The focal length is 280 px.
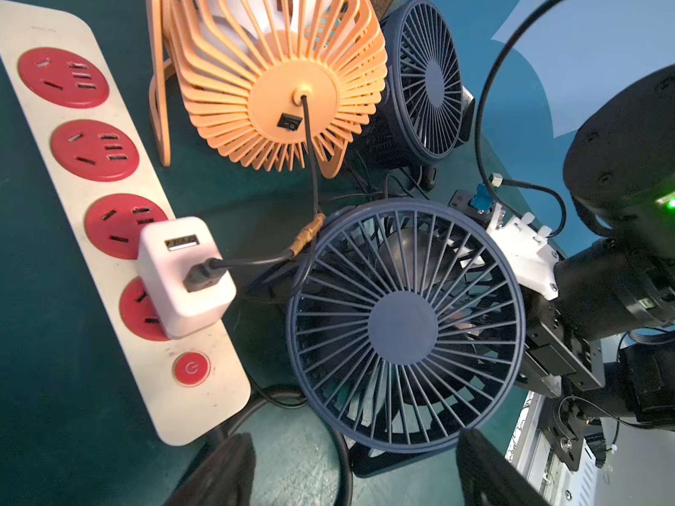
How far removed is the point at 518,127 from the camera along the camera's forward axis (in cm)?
50.7

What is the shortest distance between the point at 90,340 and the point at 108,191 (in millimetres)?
72

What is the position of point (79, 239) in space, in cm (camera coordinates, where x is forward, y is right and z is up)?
(14.3, -12.1, 0.6)

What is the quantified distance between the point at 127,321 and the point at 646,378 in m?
0.466

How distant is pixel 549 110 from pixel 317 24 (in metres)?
0.512

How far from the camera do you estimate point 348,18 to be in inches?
5.86

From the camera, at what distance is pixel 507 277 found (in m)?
0.136

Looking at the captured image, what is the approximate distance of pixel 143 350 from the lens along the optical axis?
139 millimetres

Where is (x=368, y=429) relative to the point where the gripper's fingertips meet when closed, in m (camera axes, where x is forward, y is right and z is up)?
(0.051, 0.010, -0.033)

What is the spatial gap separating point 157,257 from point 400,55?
0.761 ft

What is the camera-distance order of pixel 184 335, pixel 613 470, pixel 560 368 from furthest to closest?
pixel 613 470
pixel 560 368
pixel 184 335

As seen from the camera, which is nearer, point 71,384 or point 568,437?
point 71,384

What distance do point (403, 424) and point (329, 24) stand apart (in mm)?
196

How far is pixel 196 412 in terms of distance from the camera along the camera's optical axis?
140mm

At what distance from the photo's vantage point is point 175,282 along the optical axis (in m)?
0.114

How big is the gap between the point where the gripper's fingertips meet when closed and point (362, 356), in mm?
51

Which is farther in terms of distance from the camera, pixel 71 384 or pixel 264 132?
pixel 264 132

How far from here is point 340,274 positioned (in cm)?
14.7

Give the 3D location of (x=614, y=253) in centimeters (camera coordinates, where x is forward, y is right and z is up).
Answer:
(16.9, 17.9, 0.0)

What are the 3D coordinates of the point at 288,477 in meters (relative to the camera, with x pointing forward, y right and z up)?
(0.173, -0.029, -0.130)

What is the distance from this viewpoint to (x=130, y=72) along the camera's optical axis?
213 mm

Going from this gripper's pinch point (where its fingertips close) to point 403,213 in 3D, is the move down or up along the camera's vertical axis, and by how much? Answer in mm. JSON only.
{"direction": "up", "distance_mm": 72}

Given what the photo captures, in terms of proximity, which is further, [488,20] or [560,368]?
[488,20]

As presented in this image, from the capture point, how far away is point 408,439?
0.140 metres

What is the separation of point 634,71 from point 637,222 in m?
0.449

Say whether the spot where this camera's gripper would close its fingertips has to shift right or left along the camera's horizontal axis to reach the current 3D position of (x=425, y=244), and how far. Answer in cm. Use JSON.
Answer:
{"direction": "right", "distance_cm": 3.9}

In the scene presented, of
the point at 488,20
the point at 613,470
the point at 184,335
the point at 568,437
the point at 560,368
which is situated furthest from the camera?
the point at 488,20
